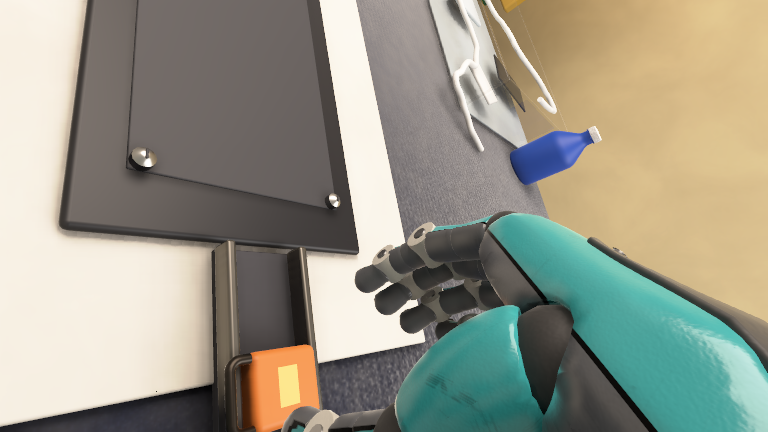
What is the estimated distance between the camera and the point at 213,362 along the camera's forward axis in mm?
266

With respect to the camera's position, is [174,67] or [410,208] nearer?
[174,67]

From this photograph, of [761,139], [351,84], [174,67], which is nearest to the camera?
[174,67]

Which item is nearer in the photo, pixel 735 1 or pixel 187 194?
pixel 187 194

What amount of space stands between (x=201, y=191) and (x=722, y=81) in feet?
7.200

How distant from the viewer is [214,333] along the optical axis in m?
0.271

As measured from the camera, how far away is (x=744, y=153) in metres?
1.543

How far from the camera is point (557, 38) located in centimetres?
214.1

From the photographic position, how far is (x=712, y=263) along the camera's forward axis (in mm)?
1561

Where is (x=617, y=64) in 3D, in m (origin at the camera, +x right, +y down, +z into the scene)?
(1.220, -0.792, 1.911)

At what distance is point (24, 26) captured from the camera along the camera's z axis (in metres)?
0.252

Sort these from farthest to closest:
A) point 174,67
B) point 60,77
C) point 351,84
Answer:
point 351,84, point 174,67, point 60,77

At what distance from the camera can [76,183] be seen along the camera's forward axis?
23.5 centimetres

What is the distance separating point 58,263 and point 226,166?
0.135 m

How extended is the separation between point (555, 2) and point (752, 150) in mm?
1300

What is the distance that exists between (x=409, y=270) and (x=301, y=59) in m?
0.410

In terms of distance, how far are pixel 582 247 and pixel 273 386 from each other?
244 millimetres

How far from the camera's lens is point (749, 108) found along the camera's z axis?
1.553 m

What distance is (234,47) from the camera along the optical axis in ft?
1.232

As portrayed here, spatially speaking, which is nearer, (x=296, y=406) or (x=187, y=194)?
(x=296, y=406)

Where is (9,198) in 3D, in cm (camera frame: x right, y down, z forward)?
(-22.0, -1.0, 21.5)

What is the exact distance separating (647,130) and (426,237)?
214.4cm

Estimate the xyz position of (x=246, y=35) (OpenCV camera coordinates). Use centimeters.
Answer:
(-14.8, -19.5, 39.5)
